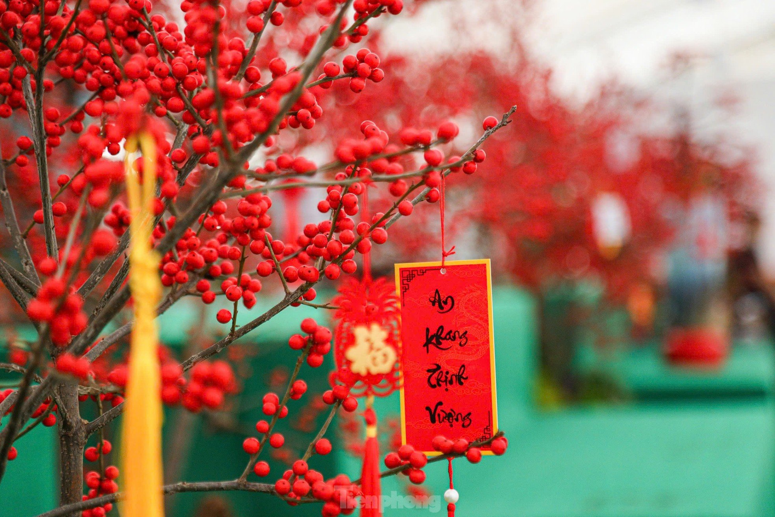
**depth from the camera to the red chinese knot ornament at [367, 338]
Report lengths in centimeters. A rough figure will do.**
Somewhere near 44 cm.

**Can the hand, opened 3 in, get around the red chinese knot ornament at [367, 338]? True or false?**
True.

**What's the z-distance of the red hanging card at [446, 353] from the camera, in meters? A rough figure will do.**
Somewhere near 0.46 m.

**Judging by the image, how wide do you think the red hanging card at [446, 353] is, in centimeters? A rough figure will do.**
My estimate is 5 cm.

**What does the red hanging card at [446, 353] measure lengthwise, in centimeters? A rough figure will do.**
My estimate is 10 cm.

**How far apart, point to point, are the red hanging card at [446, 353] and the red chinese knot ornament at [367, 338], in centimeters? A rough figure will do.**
The distance is about 5 cm.

